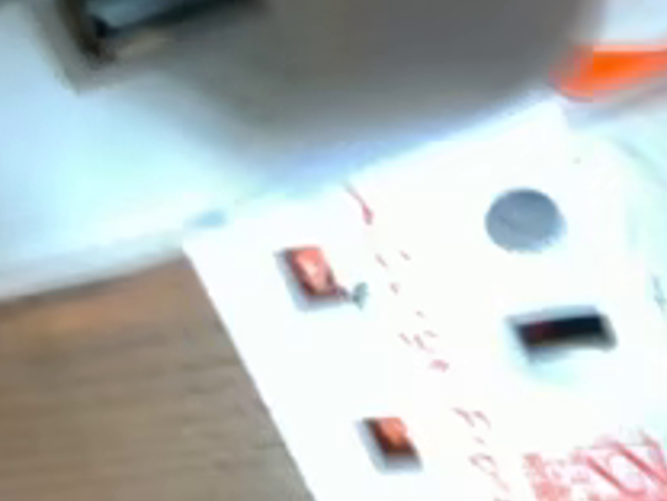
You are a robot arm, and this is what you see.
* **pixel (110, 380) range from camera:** 16.2 cm.
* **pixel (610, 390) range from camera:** 10.6 cm.
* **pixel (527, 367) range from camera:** 10.6 cm.
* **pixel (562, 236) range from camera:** 9.8 cm.
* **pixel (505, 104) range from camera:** 6.6 cm.
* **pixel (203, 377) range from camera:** 15.6 cm.
